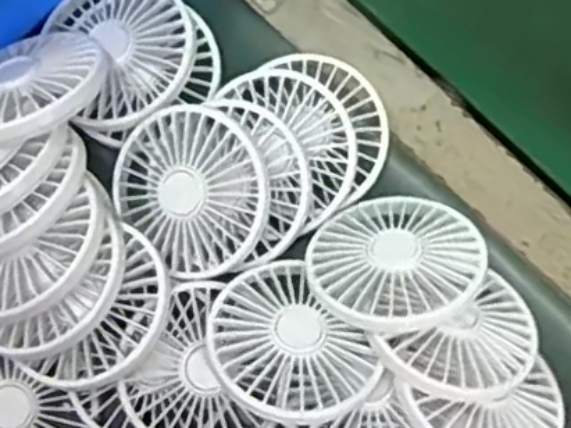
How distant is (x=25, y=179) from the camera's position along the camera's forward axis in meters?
0.376

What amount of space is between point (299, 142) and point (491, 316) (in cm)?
13.1

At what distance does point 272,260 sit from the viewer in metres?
0.407

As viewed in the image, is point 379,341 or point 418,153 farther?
point 418,153

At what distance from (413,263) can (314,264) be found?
4.9 centimetres

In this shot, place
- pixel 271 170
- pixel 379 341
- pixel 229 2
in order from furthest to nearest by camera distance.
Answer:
pixel 229 2 > pixel 271 170 > pixel 379 341

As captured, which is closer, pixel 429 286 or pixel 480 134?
pixel 429 286

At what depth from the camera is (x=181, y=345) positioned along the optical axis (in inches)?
15.59

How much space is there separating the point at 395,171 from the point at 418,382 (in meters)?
0.125

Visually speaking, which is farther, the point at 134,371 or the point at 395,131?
the point at 395,131

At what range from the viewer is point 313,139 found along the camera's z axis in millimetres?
411

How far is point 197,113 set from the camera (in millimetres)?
401

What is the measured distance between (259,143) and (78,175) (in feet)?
0.300

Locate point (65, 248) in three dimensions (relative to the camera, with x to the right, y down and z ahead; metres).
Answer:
(-0.110, 0.017, 0.393)

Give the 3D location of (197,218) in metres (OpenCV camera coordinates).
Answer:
(-0.045, 0.003, 0.405)

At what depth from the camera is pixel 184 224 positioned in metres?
0.405

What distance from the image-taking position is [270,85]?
0.416 meters

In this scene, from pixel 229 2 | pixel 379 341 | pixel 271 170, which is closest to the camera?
pixel 379 341

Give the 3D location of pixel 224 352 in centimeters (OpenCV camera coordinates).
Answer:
(-2.9, 6.6, 37.3)

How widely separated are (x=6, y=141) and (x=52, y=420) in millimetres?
146

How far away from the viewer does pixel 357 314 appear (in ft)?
1.201

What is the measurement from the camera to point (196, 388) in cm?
38.5

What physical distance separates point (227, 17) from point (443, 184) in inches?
6.06
